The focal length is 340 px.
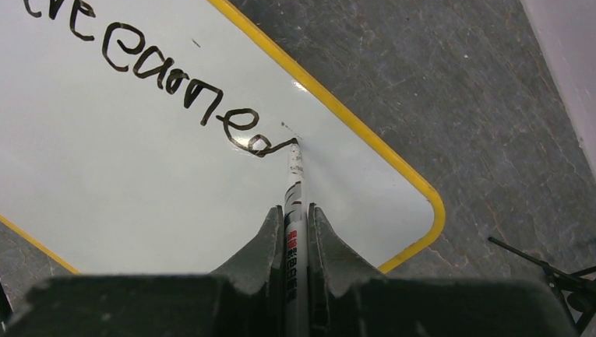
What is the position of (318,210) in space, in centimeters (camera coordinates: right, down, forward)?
(0.8, 1.7, 13.5)

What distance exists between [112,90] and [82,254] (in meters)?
0.16

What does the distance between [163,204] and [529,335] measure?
9.40 inches

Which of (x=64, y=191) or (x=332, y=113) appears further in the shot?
(x=64, y=191)

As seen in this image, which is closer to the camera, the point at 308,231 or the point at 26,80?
the point at 308,231

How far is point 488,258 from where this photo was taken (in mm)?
421

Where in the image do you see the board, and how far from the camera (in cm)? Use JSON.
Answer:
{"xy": [130, 183], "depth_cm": 23.8}

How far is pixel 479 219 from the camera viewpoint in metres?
0.42

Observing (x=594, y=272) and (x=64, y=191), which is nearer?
(x=64, y=191)

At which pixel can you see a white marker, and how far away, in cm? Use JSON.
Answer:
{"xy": [294, 214], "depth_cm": 12.8}

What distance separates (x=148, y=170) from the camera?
0.749 feet

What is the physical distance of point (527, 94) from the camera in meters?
0.46

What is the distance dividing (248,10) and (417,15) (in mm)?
218

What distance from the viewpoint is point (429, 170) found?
41.7 centimetres

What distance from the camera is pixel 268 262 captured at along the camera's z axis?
0.08m

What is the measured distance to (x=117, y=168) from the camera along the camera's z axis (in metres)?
0.23

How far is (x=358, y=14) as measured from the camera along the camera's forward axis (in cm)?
42.1

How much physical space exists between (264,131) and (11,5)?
16.8 cm

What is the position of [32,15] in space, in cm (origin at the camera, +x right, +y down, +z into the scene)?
(-15.7, -9.0, 20.1)
